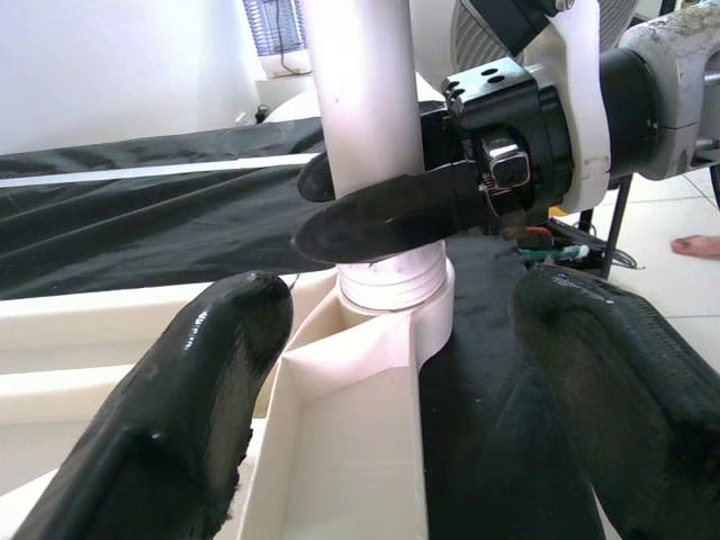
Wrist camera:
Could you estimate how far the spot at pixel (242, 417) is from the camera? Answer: Close to 7.6 centimetres.
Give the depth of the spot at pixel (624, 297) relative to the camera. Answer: Maybe 7.4 centimetres.
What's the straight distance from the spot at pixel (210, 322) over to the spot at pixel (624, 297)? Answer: That's roughly 6.7 centimetres.
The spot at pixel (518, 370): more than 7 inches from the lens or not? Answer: Yes
